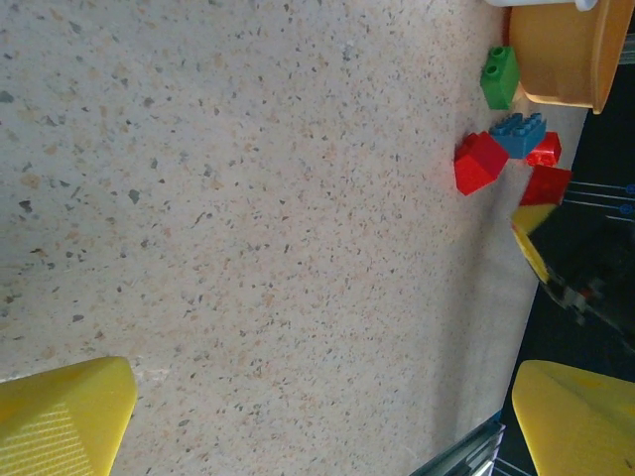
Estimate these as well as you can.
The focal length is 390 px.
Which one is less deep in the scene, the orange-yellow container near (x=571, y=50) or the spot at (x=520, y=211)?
It looks like the orange-yellow container near (x=571, y=50) is nearer.
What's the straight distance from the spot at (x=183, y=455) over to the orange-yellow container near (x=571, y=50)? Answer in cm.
Just about 35.2 centimetres.
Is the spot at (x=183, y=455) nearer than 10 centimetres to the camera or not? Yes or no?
no
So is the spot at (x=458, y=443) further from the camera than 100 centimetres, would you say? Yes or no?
no
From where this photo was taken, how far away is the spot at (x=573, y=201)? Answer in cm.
Roughly 71.1 centimetres.
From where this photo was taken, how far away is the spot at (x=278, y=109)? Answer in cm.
Somewhere near 15.4 centimetres.
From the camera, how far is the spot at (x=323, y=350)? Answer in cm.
It's roughly 21.5 centimetres from the lens.
